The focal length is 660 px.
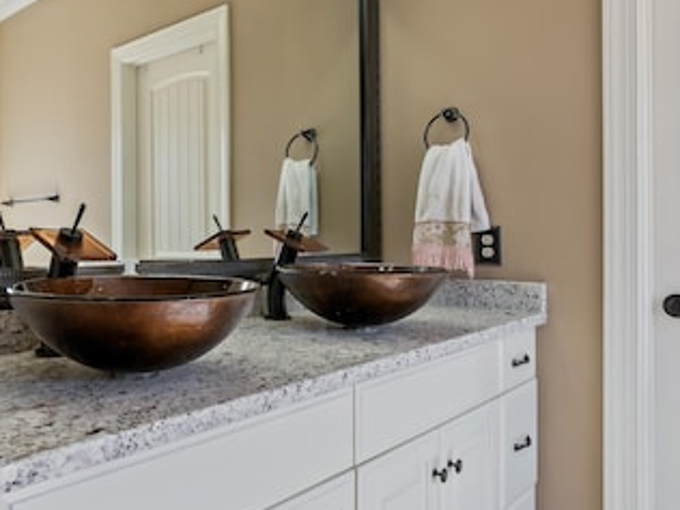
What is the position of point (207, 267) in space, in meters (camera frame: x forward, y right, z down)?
(1.70, -0.35, 0.03)

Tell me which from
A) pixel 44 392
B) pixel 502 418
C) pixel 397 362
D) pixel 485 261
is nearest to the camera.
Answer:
pixel 44 392

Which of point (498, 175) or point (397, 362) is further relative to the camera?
point (498, 175)

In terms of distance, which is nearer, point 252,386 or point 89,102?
point 252,386

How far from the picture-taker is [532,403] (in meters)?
1.98

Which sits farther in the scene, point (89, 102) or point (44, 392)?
point (89, 102)

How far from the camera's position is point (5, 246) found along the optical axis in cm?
119

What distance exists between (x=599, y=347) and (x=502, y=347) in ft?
1.10

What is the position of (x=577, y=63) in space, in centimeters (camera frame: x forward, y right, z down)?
(194, 63, -53)

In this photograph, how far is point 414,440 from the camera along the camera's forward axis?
1.39 m

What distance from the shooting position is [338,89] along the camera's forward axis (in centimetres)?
215

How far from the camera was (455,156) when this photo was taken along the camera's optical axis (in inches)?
79.9

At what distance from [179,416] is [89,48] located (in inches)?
35.3

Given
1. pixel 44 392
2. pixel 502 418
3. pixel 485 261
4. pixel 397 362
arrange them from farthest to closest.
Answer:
1. pixel 485 261
2. pixel 502 418
3. pixel 397 362
4. pixel 44 392

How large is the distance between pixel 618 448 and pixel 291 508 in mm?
1185

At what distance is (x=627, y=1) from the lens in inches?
73.0

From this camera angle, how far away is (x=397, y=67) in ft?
7.40

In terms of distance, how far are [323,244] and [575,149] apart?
74cm

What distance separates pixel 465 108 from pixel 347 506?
1.34m

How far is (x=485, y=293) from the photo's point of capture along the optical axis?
6.82 ft

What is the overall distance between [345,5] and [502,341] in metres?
1.17

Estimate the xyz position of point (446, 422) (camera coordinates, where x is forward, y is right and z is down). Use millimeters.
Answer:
(1511, 218, 362)

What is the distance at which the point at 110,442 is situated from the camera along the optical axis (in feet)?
2.47
